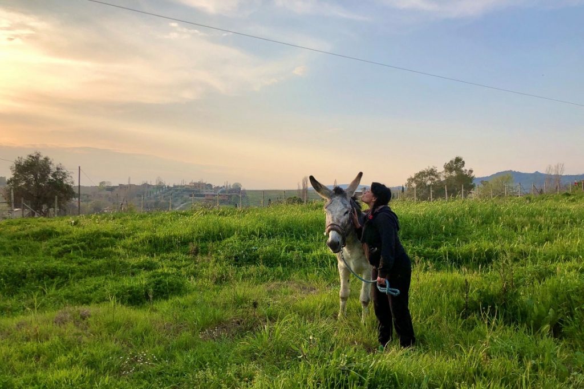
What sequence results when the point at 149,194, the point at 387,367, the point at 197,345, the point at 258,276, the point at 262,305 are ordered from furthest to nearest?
the point at 149,194 > the point at 258,276 > the point at 262,305 > the point at 197,345 > the point at 387,367

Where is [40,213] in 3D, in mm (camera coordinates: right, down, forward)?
(-23276, 1766, 32156)

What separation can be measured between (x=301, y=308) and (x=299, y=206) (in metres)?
12.2

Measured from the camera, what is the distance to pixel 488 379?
3.60 metres

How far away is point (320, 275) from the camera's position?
319 inches

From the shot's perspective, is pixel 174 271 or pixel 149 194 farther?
pixel 149 194

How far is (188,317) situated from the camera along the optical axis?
5.60 meters

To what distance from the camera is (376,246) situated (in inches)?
180

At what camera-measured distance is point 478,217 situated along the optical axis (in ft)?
37.7

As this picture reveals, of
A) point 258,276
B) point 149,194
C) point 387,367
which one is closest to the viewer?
point 387,367

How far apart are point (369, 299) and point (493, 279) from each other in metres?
2.65

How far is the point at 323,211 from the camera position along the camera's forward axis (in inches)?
555

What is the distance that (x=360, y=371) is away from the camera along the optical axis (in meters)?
3.43

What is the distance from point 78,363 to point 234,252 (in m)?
5.55

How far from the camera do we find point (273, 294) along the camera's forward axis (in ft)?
22.4

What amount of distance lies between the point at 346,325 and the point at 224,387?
7.11ft

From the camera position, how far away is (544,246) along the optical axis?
816 centimetres

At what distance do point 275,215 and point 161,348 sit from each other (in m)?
9.11

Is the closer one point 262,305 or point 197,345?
point 197,345

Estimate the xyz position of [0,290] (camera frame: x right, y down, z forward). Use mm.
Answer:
(-6604, 2167, 7891)

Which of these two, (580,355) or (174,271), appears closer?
(580,355)

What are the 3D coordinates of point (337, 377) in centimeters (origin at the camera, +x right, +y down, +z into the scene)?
(44, 175, 334)

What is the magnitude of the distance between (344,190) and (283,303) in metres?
2.30
